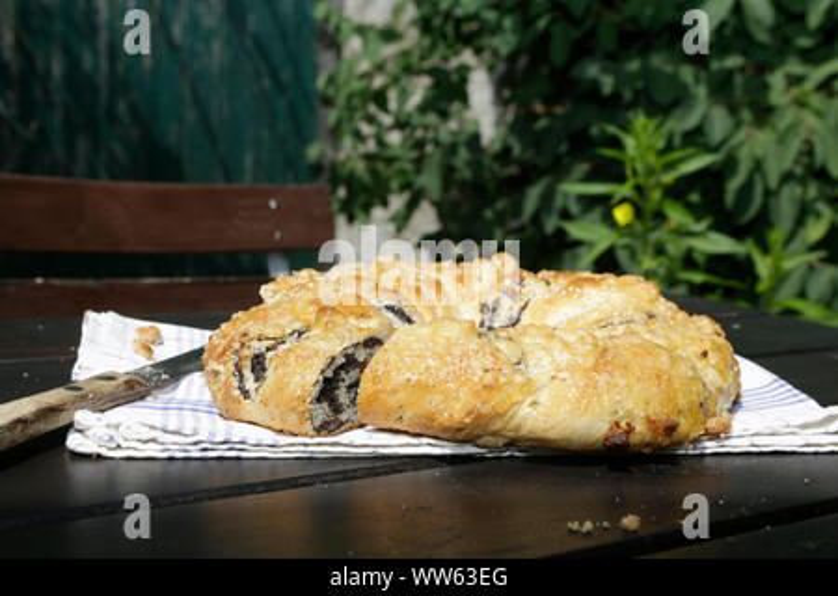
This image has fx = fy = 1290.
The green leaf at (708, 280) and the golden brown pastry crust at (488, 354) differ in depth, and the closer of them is the golden brown pastry crust.
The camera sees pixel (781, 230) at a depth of 1389 millimetres.
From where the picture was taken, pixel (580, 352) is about 649 millimetres away.
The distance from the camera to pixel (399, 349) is 647 millimetres.
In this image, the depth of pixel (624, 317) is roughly 725 millimetres.
